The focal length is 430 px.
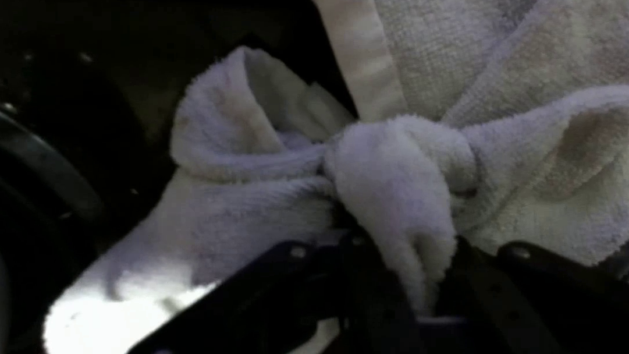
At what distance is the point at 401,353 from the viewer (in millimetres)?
76

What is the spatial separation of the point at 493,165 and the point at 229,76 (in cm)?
8.9

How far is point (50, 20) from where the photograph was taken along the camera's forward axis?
146 mm

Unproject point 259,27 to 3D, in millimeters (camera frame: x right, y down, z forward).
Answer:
(-19, -53, 149)

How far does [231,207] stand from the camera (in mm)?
134

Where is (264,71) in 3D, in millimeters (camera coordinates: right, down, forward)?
(-18, -37, 150)

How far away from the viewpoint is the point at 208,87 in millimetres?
143

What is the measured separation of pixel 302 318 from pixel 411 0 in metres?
0.104

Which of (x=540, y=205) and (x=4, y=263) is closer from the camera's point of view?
(x=540, y=205)

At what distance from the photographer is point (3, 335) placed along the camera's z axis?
0.151 meters

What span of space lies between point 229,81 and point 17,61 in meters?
0.082

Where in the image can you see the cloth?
[391,169]

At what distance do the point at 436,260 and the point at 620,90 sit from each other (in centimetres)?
7.8

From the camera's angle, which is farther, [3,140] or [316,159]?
[3,140]

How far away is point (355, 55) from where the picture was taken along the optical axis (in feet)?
0.466

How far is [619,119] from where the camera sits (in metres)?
0.129

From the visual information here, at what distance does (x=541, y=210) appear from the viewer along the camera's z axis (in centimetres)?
14.6

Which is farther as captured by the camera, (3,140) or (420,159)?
(3,140)
